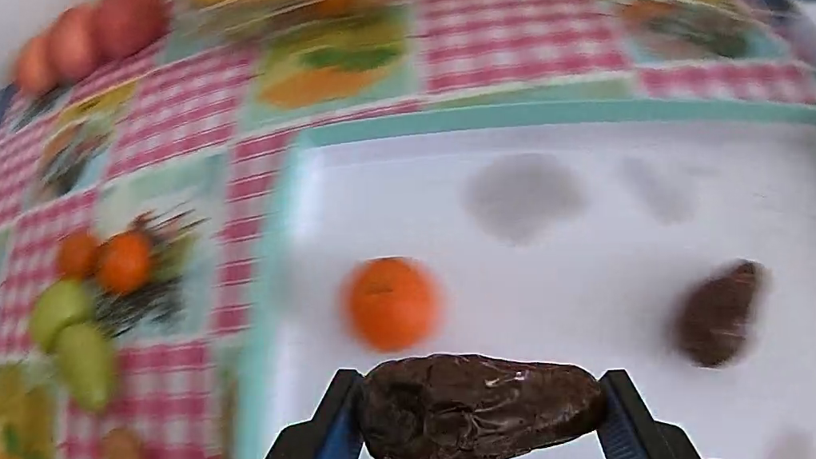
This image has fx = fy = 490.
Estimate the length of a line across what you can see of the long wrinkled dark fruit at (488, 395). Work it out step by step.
Real size ≈ 4.7 cm
Edge pixels: (370, 452), (555, 364)
Apparent size = sqrt((555 - 370)^2 + (452 - 364)^2) = 205 px
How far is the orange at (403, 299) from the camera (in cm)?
19.5
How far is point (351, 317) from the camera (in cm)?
19.1
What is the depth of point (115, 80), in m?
0.346
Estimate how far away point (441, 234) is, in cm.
23.3
